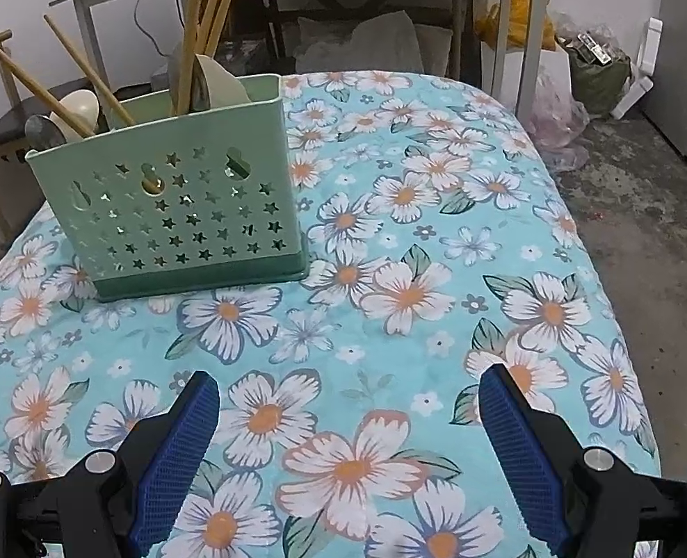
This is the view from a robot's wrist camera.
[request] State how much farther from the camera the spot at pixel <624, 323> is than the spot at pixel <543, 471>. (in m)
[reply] 0.795
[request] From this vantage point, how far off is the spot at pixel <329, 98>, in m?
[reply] 0.529
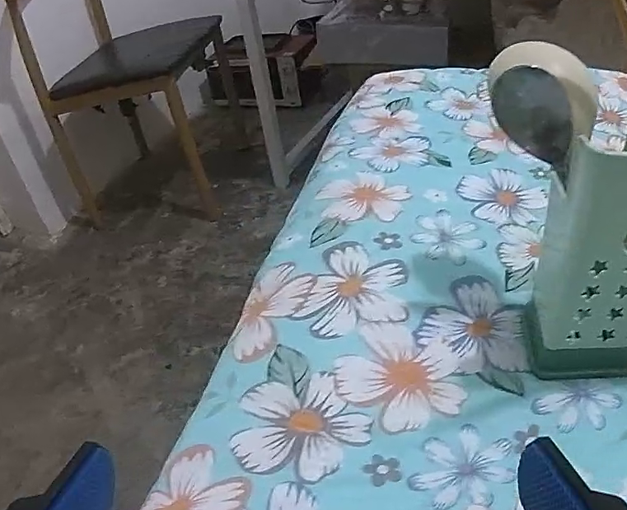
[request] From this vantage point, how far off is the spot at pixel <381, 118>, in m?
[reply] 0.473
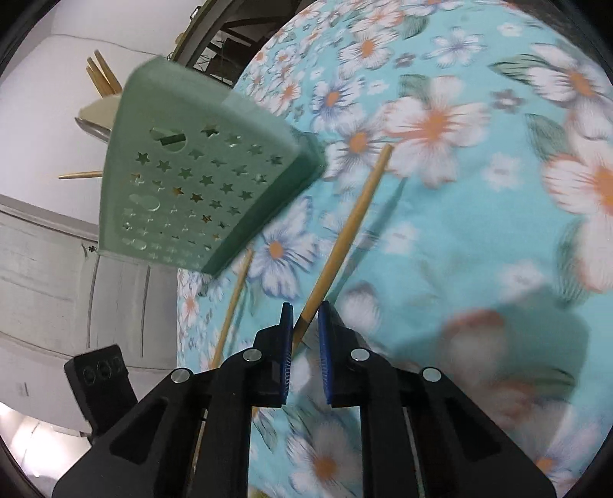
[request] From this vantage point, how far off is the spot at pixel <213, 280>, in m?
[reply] 0.250
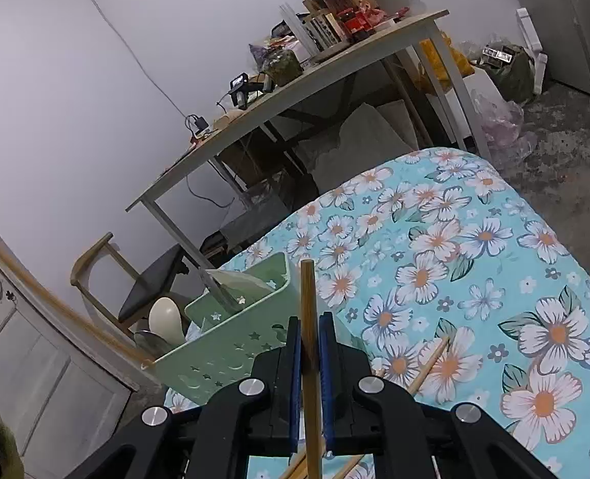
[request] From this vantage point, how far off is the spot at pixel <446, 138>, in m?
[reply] 1.412
